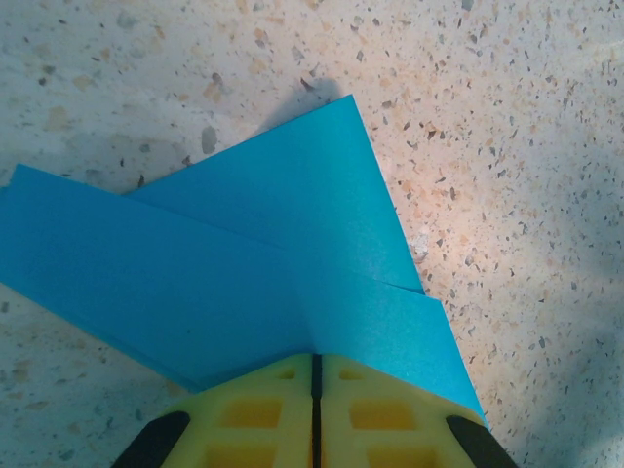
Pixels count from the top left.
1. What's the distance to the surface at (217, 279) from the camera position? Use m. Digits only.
0.078
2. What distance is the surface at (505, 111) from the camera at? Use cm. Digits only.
11.9
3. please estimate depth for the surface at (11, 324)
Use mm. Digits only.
67
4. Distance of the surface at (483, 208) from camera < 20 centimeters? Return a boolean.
true
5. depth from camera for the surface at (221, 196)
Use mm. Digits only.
78
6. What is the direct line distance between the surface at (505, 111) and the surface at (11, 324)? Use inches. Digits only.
5.4
